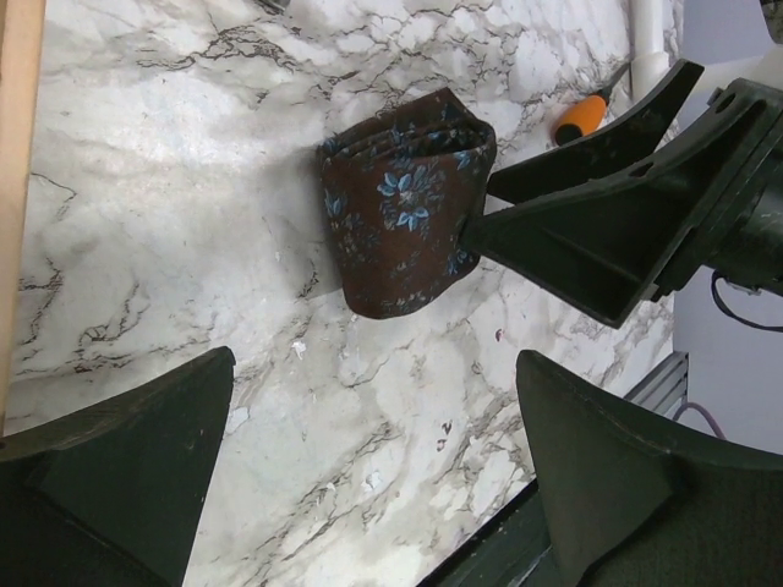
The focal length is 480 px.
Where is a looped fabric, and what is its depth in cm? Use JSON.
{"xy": [404, 174], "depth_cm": 18.5}
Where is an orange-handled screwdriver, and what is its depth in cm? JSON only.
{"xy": [580, 121], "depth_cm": 37.0}
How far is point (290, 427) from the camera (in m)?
0.225
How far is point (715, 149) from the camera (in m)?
0.171
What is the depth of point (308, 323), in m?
0.227
